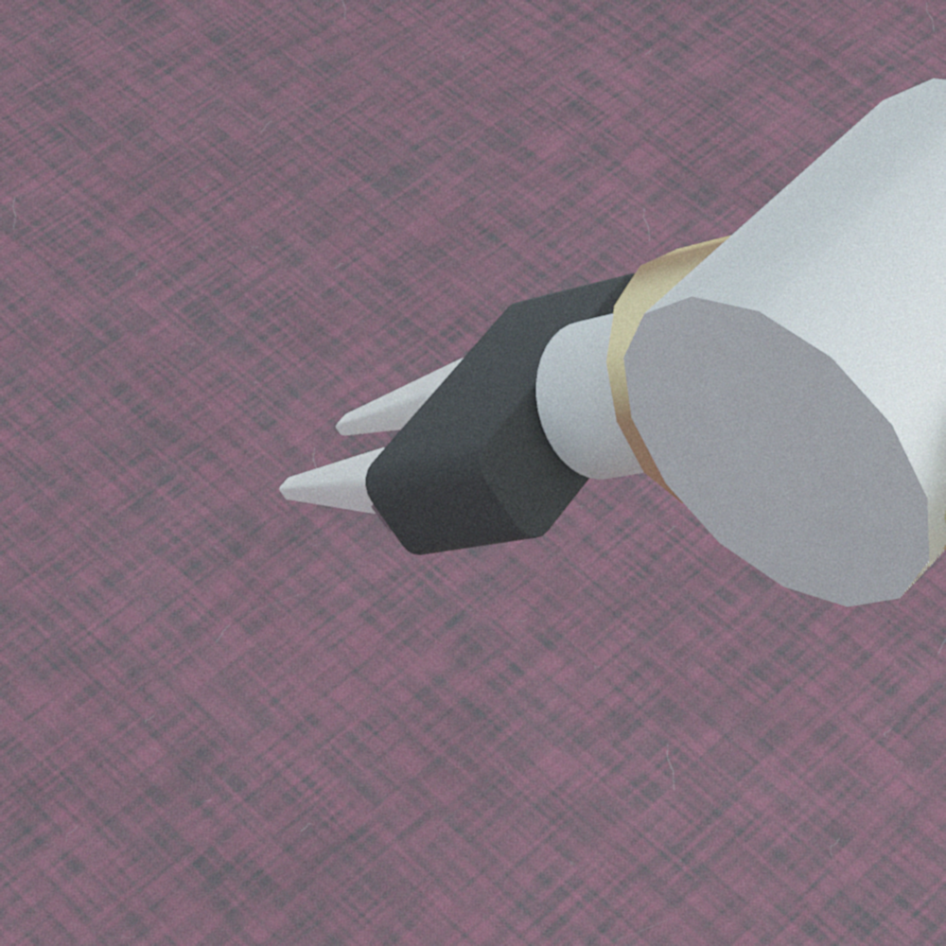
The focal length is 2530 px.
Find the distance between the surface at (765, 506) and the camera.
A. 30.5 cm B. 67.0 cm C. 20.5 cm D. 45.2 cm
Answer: B. 67.0 cm
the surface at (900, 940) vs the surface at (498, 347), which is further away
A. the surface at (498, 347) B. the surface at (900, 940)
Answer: B. the surface at (900, 940)
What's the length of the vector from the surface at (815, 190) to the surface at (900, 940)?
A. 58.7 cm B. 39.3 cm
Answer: A. 58.7 cm
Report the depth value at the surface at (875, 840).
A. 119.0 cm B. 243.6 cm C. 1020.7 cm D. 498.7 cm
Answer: A. 119.0 cm
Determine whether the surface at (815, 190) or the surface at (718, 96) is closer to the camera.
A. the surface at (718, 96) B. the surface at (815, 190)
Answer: B. the surface at (815, 190)
